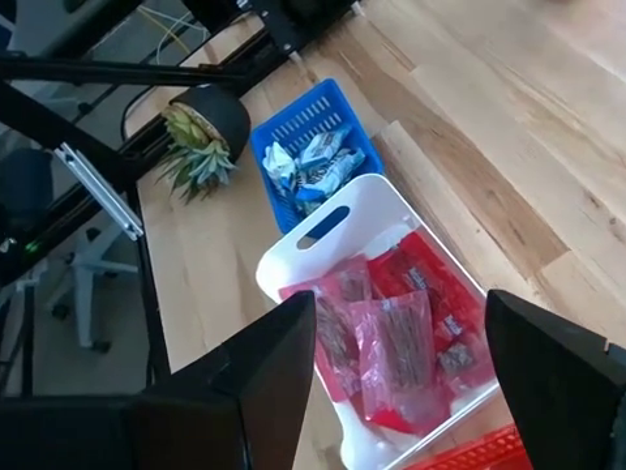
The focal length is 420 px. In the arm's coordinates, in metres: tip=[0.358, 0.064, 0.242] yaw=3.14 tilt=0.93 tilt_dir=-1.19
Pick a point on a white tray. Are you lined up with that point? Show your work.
White tray: pixel (385, 341)
Spot straight below the gripper: (535, 403)
Gap right in the image ~ -0.097 m
Gap up in the image ~ 0.045 m
Image right, in the arm's axes = (cos(yaw), sin(yaw)) = (cos(3.14), sin(3.14)) = (-1.000, 0.002)
Image up, in the arm's axes = (-sin(yaw), cos(yaw)) = (-0.002, -1.000)
Move = gap right * image right + gap up * image up = -0.097 * (-1.000, 0.002) + 0.045 * (-0.002, -1.000) = (0.097, -0.045) m
Target = tip + move = (0.358, 0.064) + (0.097, -0.045) = (0.455, 0.019) m
Length of the move = sqrt(0.097**2 + (-0.045)**2) = 0.107 m
Lined up (within 0.02 m)? 0.107 >= 0.02, so no
